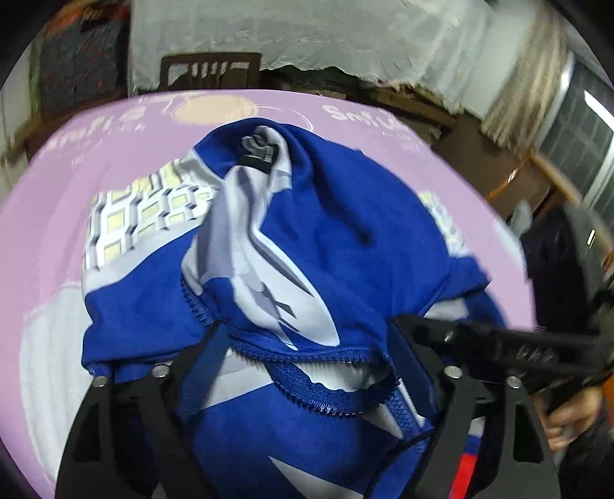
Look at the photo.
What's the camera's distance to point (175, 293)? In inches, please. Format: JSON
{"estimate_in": 4.4}
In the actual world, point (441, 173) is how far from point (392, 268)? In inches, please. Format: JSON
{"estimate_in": 14.8}
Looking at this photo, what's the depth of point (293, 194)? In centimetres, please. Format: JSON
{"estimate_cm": 15.1}
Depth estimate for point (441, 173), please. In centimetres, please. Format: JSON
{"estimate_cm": 40.2}
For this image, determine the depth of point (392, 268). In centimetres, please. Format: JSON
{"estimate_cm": 14.9}
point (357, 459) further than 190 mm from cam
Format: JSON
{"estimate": false}
